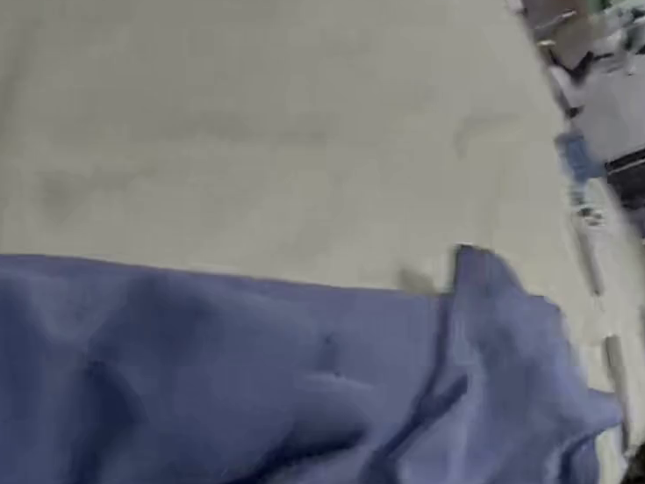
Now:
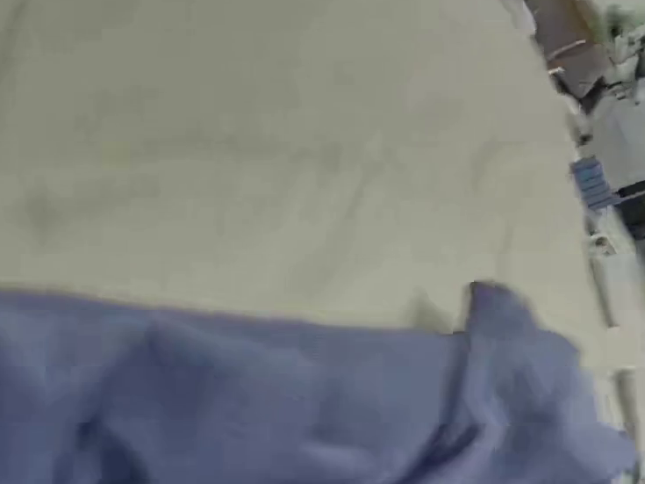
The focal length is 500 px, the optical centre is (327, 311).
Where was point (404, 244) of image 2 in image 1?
[394, 217]
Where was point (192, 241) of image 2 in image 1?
[195, 218]
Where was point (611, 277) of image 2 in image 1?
[598, 246]
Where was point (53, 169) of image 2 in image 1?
[64, 155]
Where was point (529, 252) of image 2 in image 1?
[516, 223]
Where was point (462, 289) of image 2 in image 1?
[447, 254]
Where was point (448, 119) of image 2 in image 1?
[435, 95]
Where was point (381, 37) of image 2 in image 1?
[367, 17]
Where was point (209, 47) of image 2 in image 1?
[203, 35]
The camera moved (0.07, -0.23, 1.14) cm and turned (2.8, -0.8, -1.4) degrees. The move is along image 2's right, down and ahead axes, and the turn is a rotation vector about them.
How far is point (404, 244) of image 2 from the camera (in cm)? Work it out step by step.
Same point in image 1: (394, 217)
Lens distortion: small
Without the rotation = (394, 217) rotated by (-2.8, 0.8, 1.4) degrees = (403, 244)
Shift in x = 403 - 404 = -1 px, too small to triangulate
Depth by eye ~ 23.4 cm
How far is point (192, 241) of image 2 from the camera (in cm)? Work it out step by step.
Same point in image 1: (195, 218)
Lens distortion: small
Without the rotation = (195, 218) rotated by (-2.8, 0.8, 1.4) degrees = (205, 240)
Shift in x = 205 - 192 = 13 px
Pixels from centre = 205 - 327 = -122 px
Depth = (focal length * move right - pixels from centre * move ahead) / shift = (500 * 0.07 - (-122) * 1.14) / 13 = (35 - (-139.08)) / 13 = 174.08 / 13 = 13.4 cm
